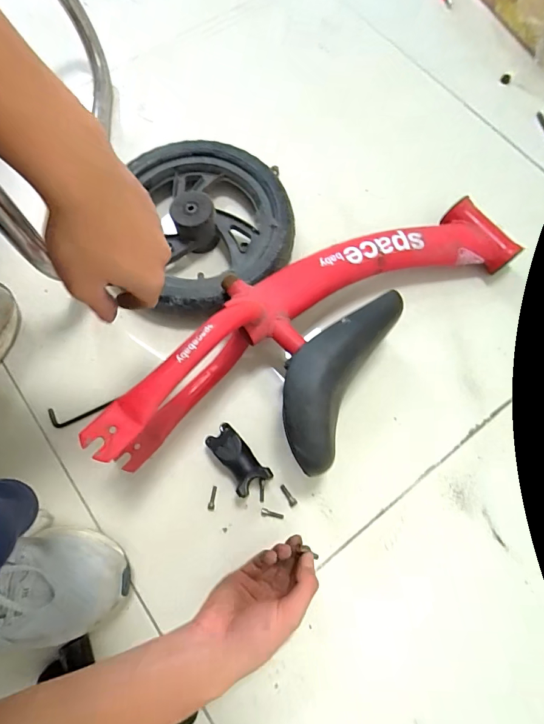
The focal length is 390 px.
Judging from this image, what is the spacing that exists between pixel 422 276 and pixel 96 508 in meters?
0.513

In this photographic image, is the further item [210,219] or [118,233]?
[210,219]

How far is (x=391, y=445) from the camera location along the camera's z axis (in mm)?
471

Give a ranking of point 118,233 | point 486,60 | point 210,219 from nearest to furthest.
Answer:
point 118,233 < point 210,219 < point 486,60

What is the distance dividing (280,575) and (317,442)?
0.142 metres

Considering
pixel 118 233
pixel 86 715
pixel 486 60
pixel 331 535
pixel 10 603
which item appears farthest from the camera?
pixel 486 60

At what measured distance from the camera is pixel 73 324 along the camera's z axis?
0.527 m

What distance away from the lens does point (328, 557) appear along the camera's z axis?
1.432ft

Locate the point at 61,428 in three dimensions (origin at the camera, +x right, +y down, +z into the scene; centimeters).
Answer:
(-26.0, 8.2, 47.9)

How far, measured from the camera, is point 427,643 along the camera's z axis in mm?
418

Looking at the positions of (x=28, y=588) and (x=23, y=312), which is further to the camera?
(x=23, y=312)

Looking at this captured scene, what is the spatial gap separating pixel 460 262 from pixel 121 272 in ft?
1.430

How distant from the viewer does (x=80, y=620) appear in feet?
1.230

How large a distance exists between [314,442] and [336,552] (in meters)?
0.155

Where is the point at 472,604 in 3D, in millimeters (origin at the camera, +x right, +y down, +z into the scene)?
(221, 268, 427)

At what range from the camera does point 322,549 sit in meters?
0.440

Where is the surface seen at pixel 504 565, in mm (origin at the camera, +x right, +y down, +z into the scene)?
(262, 229, 436)

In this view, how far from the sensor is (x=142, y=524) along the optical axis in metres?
0.453

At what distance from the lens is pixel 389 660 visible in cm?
41.1

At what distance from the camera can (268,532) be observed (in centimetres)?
44.4

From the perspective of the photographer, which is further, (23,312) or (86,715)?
(23,312)

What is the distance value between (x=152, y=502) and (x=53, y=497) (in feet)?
0.378
